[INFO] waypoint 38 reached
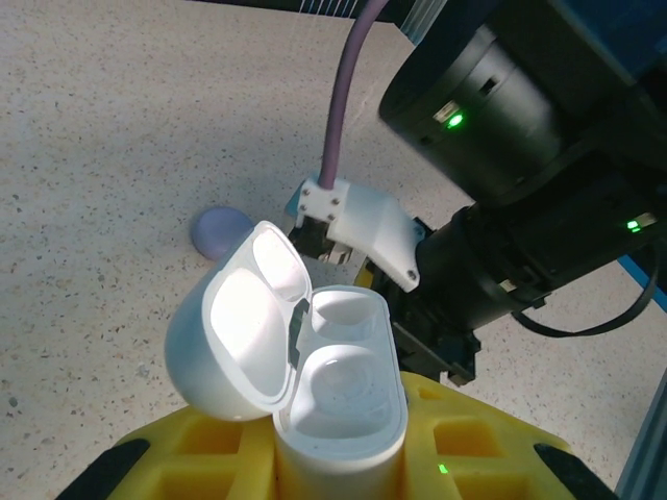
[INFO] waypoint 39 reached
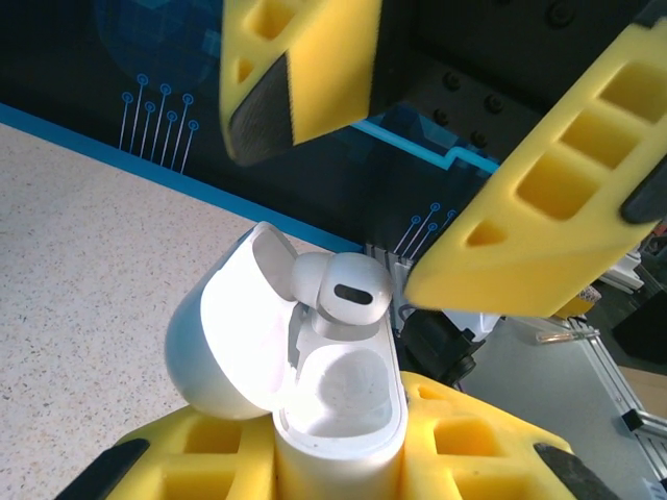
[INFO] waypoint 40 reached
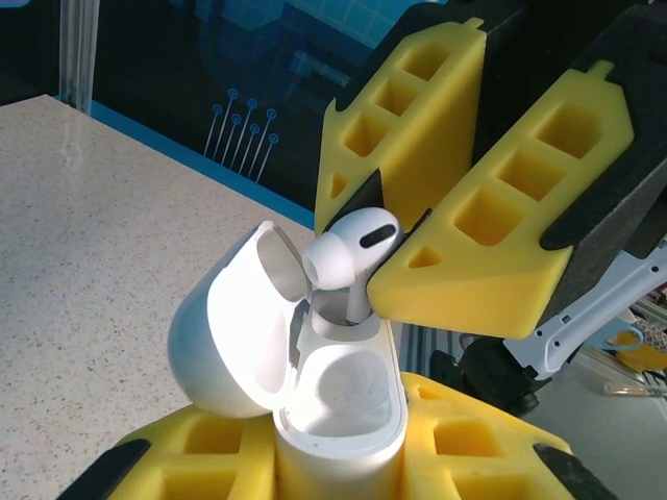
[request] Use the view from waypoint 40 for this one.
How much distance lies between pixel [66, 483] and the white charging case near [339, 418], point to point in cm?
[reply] 36.3 centimetres
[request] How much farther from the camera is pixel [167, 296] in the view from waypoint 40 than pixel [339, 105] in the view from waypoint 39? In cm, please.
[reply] 36.7 centimetres
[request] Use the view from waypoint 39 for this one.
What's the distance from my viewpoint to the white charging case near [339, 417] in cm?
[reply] 6.9 centimetres
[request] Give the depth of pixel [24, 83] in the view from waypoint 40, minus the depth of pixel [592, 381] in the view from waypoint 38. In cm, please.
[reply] 21.4 centimetres
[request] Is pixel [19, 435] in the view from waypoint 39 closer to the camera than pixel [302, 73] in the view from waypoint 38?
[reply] yes
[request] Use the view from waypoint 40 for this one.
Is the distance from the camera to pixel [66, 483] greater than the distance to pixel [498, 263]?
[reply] yes
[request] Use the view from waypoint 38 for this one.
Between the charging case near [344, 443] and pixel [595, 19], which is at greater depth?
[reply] pixel [595, 19]
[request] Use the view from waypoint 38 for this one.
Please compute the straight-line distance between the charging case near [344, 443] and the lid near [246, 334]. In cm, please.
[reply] 2.2 centimetres
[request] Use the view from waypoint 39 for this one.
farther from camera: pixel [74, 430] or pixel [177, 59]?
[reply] pixel [177, 59]
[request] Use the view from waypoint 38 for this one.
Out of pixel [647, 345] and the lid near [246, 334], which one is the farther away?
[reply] pixel [647, 345]
